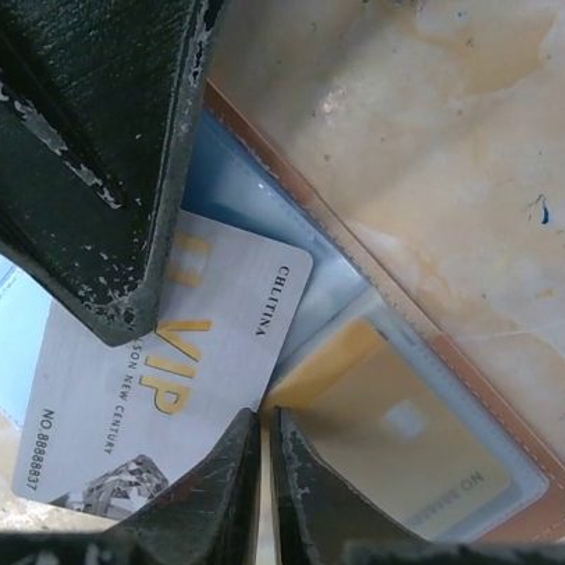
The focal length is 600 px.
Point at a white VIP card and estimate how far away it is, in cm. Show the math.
Location: (135, 402)
Opposite edges: (45, 334), (257, 405)
Size in the image = √((257 - 45)² + (405 - 334)²) = 224 px
Actual size ≈ 5.4 cm
Depth = focal length · actual size / size in the image = 600 · 5.4 / 224 = 14.5 cm
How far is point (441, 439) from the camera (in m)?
0.150
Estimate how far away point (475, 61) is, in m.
0.127
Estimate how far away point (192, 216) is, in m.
0.136
